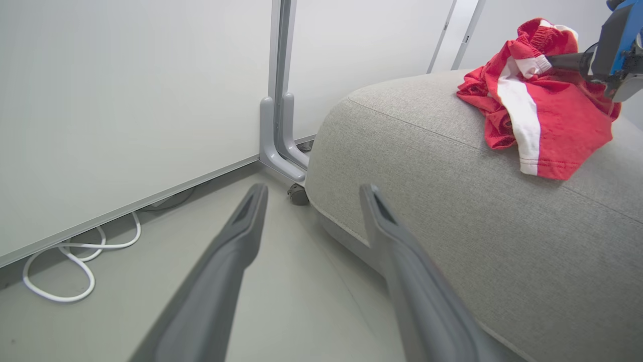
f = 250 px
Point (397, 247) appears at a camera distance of 2.8 in.
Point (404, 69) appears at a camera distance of 44.8 in.
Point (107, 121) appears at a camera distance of 15.1 in.
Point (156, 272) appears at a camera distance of 17.8 in.
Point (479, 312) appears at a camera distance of 12.9 in.
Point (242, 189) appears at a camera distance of 26.9 in.
